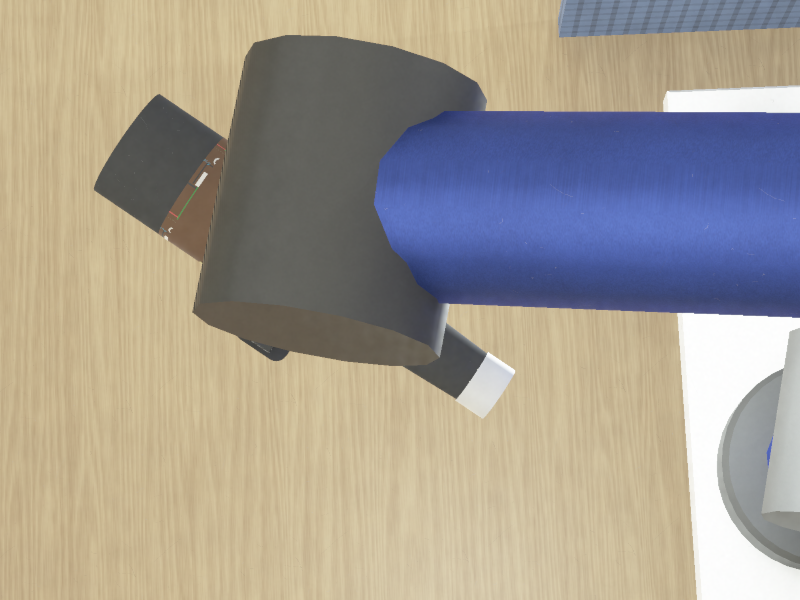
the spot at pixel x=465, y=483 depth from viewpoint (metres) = 2.27
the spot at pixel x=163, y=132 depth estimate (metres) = 1.16
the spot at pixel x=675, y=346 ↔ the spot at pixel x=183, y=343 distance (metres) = 0.49
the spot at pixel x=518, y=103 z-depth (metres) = 2.34
